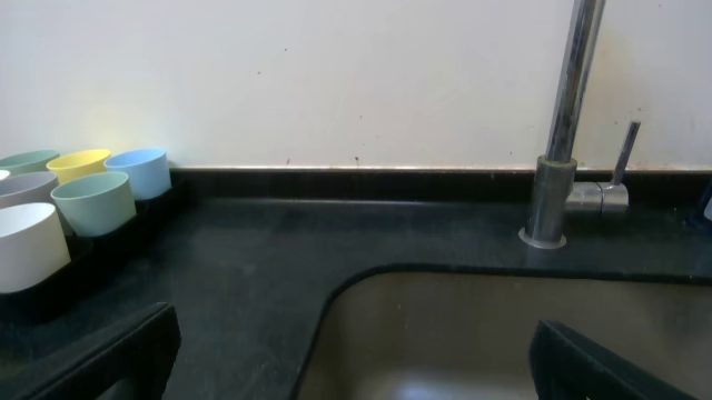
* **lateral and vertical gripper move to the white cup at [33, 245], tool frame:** left 30cm, then down 12cm
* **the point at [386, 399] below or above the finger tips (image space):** below
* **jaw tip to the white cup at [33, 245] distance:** 38cm
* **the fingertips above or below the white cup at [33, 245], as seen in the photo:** below
